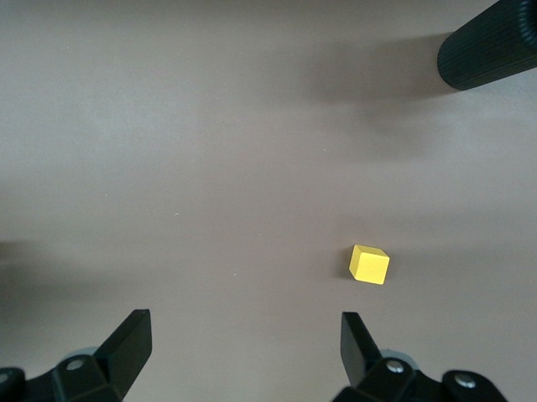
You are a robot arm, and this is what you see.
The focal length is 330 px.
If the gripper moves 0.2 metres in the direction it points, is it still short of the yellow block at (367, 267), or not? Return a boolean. true
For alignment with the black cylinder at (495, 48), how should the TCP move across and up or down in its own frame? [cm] 28.9 right, 22.1 up
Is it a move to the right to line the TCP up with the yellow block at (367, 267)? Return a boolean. true
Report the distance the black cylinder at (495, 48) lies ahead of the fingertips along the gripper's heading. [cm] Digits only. 25.6
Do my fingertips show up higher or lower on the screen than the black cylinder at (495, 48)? lower
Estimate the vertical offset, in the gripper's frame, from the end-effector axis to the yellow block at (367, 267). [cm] 9.1 down
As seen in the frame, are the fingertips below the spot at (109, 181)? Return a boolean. true
